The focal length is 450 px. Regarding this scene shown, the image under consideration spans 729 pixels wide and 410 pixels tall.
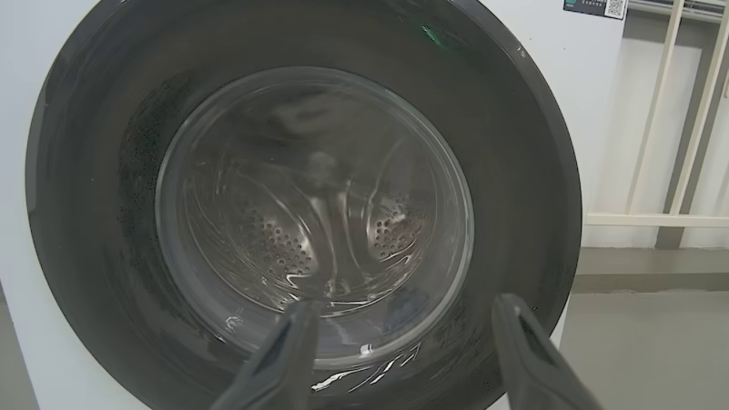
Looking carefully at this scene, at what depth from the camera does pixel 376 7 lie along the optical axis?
15.06 inches

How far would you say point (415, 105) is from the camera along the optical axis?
0.436 m

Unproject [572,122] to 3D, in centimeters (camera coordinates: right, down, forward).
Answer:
(20.9, -8.5, 43.6)

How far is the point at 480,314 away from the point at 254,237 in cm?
26.2

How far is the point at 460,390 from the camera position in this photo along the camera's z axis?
0.470 meters

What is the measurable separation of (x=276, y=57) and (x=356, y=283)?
25.6cm

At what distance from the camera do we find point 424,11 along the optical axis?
0.378 metres

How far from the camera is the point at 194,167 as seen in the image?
460 millimetres

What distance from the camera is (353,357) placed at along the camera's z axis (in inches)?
19.46

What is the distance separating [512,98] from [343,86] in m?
0.158

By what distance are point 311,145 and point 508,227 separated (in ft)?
0.727

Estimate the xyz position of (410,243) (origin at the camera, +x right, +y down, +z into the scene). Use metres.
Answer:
(0.055, 0.045, 0.512)

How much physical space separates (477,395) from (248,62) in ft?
1.338

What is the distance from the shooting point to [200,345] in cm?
45.9

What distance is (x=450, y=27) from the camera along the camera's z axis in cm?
38.2

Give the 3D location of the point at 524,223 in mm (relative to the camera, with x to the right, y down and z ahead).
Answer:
(165, 18, 440)

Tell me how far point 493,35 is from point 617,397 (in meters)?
0.903

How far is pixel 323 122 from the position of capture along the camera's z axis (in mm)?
465
